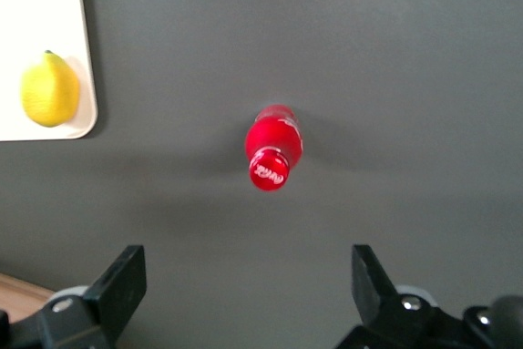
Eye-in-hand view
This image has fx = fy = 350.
Question: Does reaching the lemon with the camera take a longer move than reaching the bottle at <271, 155>?
Answer: Yes.

Question: Suppose the picture is shown in a mirror. Does the lemon then appear on the left?
Answer: No.

Question: Putting the lemon into the spot the bottle at <271, 155> currently occupies means moving it which way in the image, left or right?
Answer: Right.

Question: Adding atmospheric haze in post, where far objects fade toward gray, which of the lemon or the bottle at <271, 155> would keep more of its original color?
Answer: The bottle.

Question: If someone viewed this photo upside down, would the bottle at <271, 155> look lower than the lemon to them?
Answer: No.

